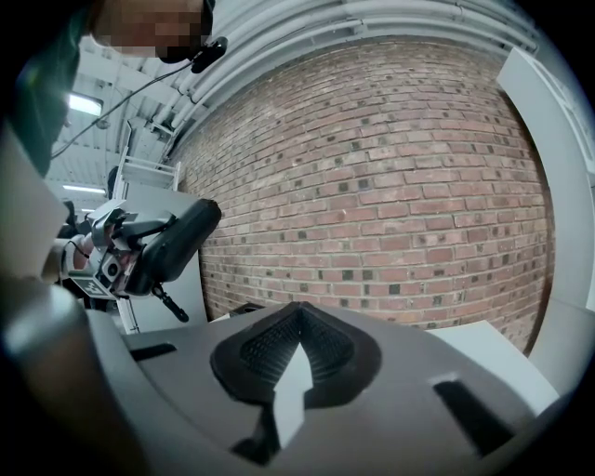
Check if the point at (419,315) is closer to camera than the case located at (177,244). No
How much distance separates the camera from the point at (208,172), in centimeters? Approx. 97.9 centimeters
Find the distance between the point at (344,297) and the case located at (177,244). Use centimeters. Approx. 57.0 centimeters
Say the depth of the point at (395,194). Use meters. Approx. 0.451 meters
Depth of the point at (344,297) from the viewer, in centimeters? Approx. 52.9 centimeters
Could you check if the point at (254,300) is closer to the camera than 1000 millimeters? Yes
